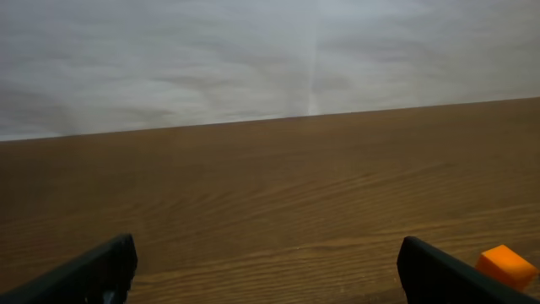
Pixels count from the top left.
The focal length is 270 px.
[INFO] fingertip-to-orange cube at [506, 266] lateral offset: Right: 19 cm
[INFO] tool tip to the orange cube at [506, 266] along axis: 10 cm
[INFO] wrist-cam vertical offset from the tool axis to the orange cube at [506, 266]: Down: 10 cm
